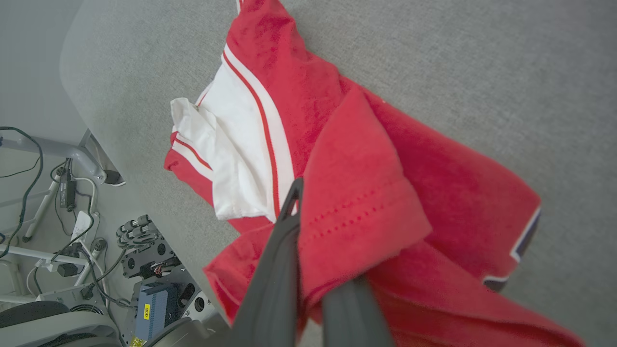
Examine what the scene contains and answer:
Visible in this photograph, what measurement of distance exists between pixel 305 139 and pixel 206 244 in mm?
150

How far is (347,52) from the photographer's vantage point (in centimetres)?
18.8

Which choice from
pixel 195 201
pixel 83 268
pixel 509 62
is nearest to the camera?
pixel 509 62

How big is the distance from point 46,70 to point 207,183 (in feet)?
2.70

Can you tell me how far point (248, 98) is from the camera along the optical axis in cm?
19.2

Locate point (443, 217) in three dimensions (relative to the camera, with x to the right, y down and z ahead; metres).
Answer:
(0.081, 0.028, 0.138)

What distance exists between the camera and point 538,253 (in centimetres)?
12.9

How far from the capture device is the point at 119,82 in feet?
1.02

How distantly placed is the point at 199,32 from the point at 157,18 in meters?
0.09

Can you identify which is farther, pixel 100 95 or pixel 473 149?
pixel 100 95

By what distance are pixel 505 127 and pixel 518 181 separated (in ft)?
0.12

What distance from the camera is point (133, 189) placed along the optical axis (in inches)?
11.25

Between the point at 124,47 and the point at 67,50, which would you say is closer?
the point at 124,47

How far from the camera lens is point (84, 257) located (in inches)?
31.51

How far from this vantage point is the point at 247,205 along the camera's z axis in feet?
0.57

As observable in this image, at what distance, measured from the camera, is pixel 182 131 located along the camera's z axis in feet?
0.73

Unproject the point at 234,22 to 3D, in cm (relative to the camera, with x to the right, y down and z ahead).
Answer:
(-5.8, -11.9, 18.7)

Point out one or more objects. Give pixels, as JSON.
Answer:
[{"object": "hem", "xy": [361, 239]}]
